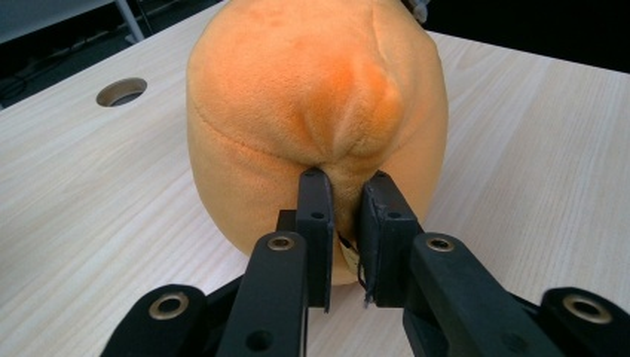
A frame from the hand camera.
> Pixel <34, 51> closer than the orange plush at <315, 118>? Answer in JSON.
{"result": false}
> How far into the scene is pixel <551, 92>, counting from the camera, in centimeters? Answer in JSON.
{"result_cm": 26.5}
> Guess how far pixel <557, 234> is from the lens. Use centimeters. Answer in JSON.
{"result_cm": 18.2}
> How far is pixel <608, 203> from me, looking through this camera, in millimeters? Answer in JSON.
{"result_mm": 192}
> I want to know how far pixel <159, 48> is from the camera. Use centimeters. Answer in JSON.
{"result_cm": 37.7}
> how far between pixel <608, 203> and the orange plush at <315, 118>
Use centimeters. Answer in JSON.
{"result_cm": 21.0}
